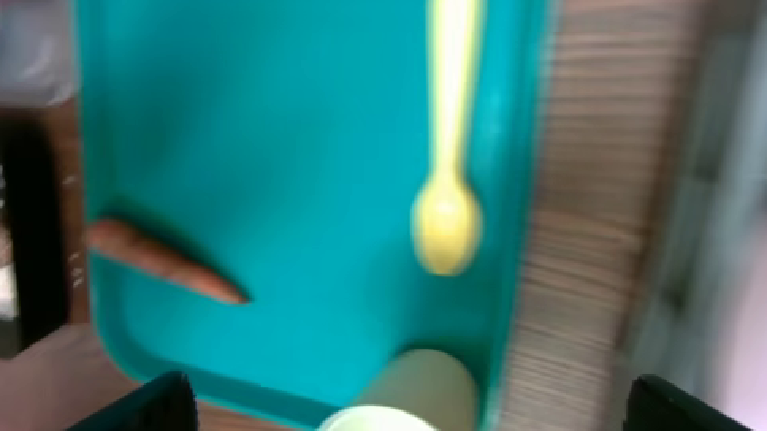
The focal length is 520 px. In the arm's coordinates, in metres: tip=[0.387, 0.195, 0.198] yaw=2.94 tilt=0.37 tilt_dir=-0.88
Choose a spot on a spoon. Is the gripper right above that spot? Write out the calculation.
Spoon: at (447, 209)
Spot straight below the gripper: (515, 213)
Error right in the image ~ -0.036 m
Error up in the image ~ -0.001 m
Image right, in the arm's axes = (cos(yaw), sin(yaw)) = (cos(2.94), sin(2.94)) = (-0.980, 0.200)
Image up, in the arm's axes = (-sin(yaw), cos(yaw)) = (-0.200, -0.980)
Move = error right * image right + error up * image up = -0.036 * (-0.980, 0.200) + (-0.001) * (-0.200, -0.980) = (0.035, -0.006) m
New position = tip + move = (0.387, 0.195) + (0.035, -0.006) = (0.422, 0.189) m
Length of the move = sqrt(0.035**2 + (-0.006)**2) = 0.036 m
Lined up (within 0.02 m)? 0.036 >= 0.02, so no
